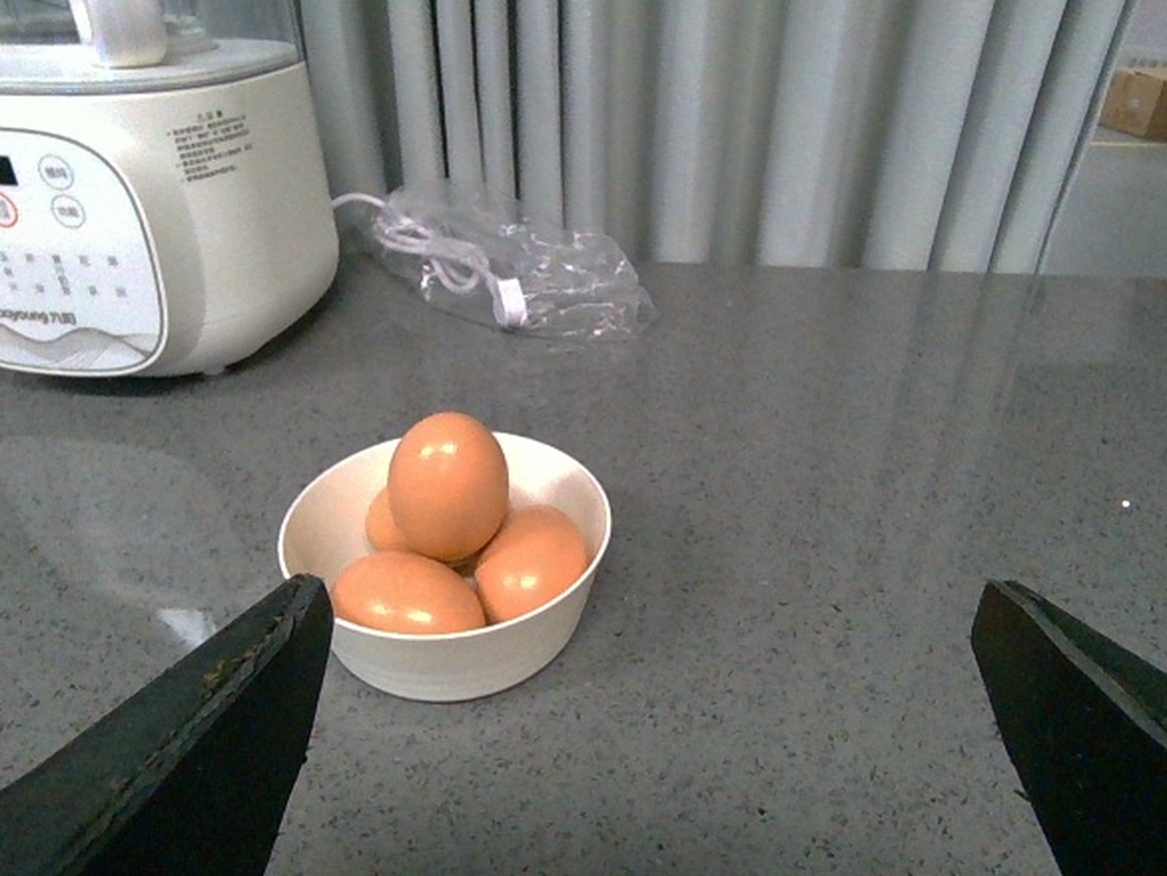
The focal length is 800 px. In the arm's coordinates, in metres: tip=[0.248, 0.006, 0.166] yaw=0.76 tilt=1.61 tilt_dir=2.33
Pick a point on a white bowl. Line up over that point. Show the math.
White bowl: pixel (513, 643)
Going straight down, the gripper lands: below the image
Offset right in the image ≈ -0.030 m
Offset up in the image ≈ 0.113 m
Image right, in the arm's axes = (cos(yaw), sin(yaw)) = (cos(0.76), sin(0.76)) = (0.725, 0.689)
Image up, in the arm's axes = (-sin(yaw), cos(yaw)) = (-0.689, 0.725)
Move = offset right · image right + offset up · image up = -0.030 · (0.725, 0.689) + 0.113 · (-0.689, 0.725) = (-0.100, 0.061) m
Target = tip + move = (0.248, 0.006) + (-0.100, 0.061) = (0.148, 0.067) m
Length of the move = √((-0.100)² + 0.061²) = 0.117 m
Lined up already (within 0.02 m)? 0.117 ≥ 0.02, so no
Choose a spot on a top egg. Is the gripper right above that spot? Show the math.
Top egg: pixel (447, 483)
Going straight down, the gripper lands: below the image
Offset right in the image ≈ -0.053 m
Offset up in the image ≈ 0.150 m
Image right, in the arm's axes = (cos(yaw), sin(yaw)) = (cos(0.76), sin(0.76)) = (0.725, 0.689)
Image up, in the arm's axes = (-sin(yaw), cos(yaw)) = (-0.689, 0.725)
Move = offset right · image right + offset up · image up = -0.053 · (0.725, 0.689) + 0.150 · (-0.689, 0.725) = (-0.142, 0.072) m
Target = tip + move = (0.248, 0.006) + (-0.142, 0.072) = (0.106, 0.078) m
Length of the move = √((-0.142)² + 0.072²) = 0.159 m
Lined up (within 0.02 m)? 0.159 ≥ 0.02, so no
